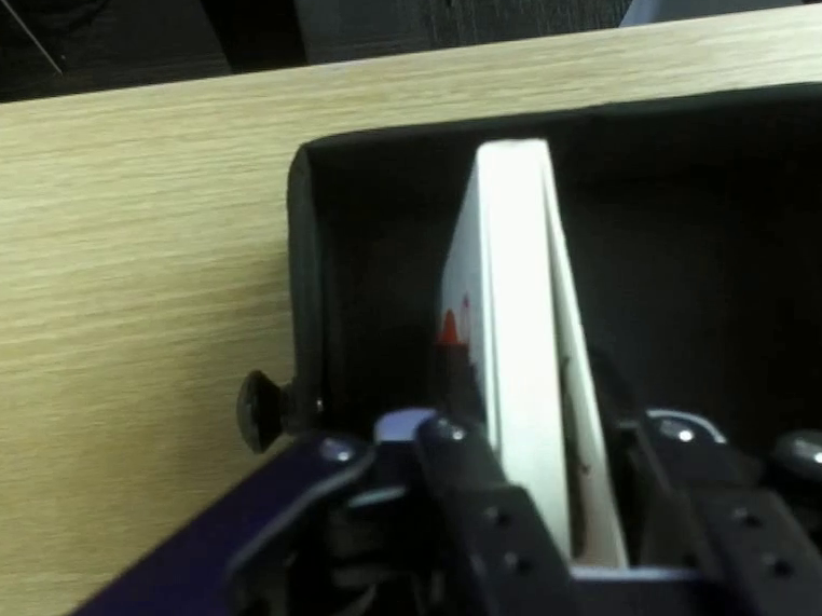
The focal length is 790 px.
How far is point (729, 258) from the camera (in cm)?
26.5
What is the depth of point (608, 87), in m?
0.280
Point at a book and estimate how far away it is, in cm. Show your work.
Location: (506, 313)
Opposite edges: (459, 372), (584, 348)
Apparent size = √((584 − 459)² + (372 − 348)²) = 127 px
Actual size ≈ 2.5 cm
Depth = focal length × actual size / apparent size = 790 × 2.5 / 127 = 15.6 cm
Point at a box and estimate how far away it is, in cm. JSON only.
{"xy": [780, 316], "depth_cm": 25.8}
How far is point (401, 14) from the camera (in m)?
1.149
